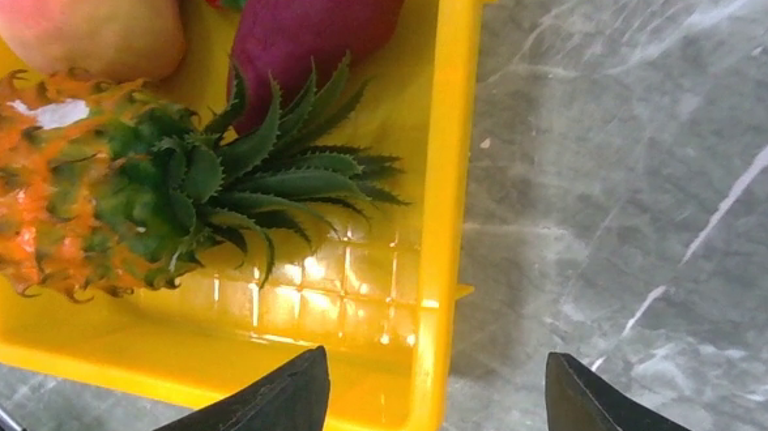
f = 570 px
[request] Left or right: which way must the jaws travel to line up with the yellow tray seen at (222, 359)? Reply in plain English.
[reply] To center on the yellow tray seen at (222, 359), the arm must translate left.
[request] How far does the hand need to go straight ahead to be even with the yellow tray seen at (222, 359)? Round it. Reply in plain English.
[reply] Along the tool axis, the yellow tray seen at (222, 359) sits beyond the tool tip by 7cm.
